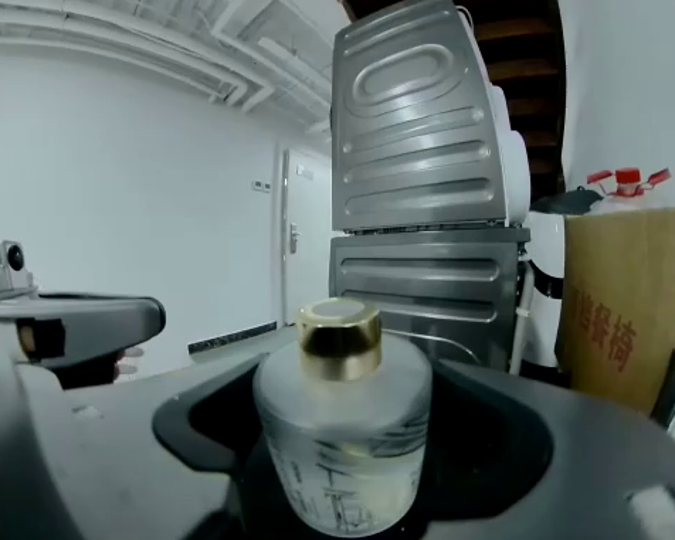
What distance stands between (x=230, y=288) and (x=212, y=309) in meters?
0.245

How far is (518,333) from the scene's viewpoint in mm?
366

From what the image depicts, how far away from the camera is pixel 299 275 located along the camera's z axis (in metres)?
2.423

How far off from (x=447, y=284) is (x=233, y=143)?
2073 millimetres

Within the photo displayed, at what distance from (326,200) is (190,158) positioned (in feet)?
5.485

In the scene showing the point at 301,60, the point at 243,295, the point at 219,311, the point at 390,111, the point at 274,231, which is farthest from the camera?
the point at 274,231

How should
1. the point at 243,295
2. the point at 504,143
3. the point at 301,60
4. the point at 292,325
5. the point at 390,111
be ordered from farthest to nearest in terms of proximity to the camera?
the point at 292,325 > the point at 243,295 > the point at 301,60 > the point at 390,111 > the point at 504,143

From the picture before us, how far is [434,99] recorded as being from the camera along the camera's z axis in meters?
0.406

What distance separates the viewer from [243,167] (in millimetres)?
1776

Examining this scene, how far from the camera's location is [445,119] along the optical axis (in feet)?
1.316

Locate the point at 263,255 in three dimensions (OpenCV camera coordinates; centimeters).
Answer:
(-74.0, -13.6, 205.8)

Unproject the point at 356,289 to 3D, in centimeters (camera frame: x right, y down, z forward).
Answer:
(5.4, 5.6, 59.7)

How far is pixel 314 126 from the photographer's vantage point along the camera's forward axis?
217.7cm

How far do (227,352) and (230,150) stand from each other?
5.824 ft

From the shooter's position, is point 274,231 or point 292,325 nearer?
point 274,231

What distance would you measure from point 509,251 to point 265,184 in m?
2.125

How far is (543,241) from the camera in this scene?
73.8cm

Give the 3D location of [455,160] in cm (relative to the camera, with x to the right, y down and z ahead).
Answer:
(26.8, -24.5, 40.5)

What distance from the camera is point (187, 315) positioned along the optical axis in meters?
1.505

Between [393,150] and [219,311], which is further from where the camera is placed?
[219,311]

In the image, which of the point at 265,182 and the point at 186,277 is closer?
the point at 186,277

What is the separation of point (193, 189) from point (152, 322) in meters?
1.825

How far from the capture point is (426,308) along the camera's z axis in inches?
19.08
